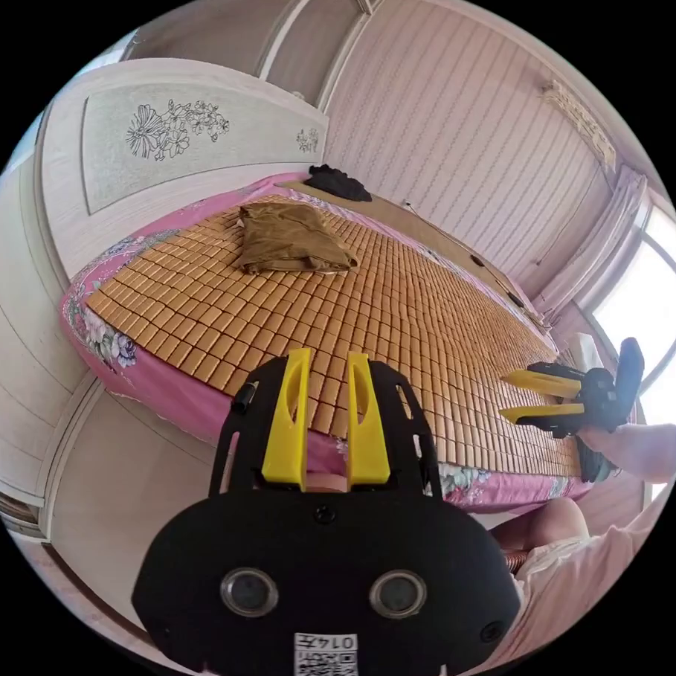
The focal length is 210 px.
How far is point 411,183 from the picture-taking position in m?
1.592

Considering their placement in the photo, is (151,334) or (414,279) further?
(414,279)

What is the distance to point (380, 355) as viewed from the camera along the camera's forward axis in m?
0.424

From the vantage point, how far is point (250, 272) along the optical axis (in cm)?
44.7

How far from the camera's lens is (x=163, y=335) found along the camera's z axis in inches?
11.07

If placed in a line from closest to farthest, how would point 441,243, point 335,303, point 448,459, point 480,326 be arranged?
point 448,459, point 335,303, point 480,326, point 441,243

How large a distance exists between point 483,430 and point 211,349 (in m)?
0.586

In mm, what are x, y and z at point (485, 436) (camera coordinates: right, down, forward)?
(341, 222, 379)

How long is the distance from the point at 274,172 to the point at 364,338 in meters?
1.263

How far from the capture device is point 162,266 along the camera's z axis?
14.60 inches

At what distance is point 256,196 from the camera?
0.804m

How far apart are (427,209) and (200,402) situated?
2.243 metres

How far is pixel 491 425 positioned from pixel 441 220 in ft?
6.578

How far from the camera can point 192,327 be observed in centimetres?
31.4

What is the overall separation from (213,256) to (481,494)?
0.823 metres

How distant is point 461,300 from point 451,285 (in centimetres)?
10.8

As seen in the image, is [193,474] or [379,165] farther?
[379,165]

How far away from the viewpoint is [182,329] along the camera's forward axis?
0.302 metres

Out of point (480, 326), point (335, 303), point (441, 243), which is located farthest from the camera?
point (441, 243)

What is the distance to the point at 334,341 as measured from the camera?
40.7 centimetres

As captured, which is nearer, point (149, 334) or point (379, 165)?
point (149, 334)

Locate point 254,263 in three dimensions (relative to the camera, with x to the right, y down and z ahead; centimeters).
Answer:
(-18.8, -17.1, 43.9)

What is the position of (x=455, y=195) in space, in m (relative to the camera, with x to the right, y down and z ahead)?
(1.105, -1.345, 1.537)
